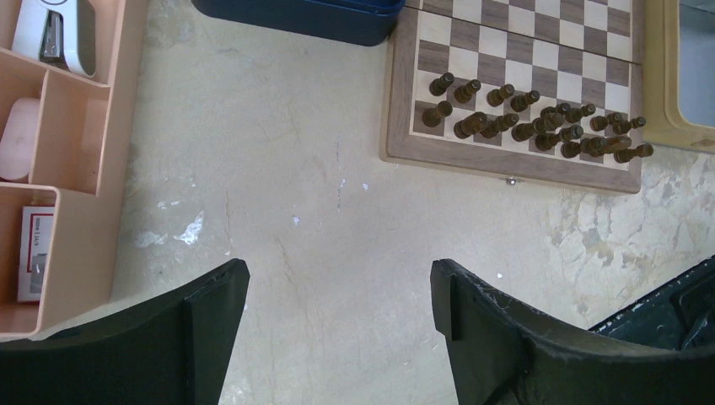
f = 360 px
<question>Roughly how far is the surface at (378, 213) from the surface at (107, 236) in the actual scene?</question>
<answer>8.7 inches</answer>
<question>Is the surface at (77, 193) nearer the camera than the surface at (534, 374), or is it the reverse?</question>
<answer>The surface at (534, 374)</answer>
<question>In terms of distance from the camera, by what margin does the surface at (378, 213) exceed the surface at (107, 236)?</question>
<answer>2.9 inches</answer>
<question>What distance separates the surface at (190, 119) from the camera?</question>
<answer>12.2 inches</answer>
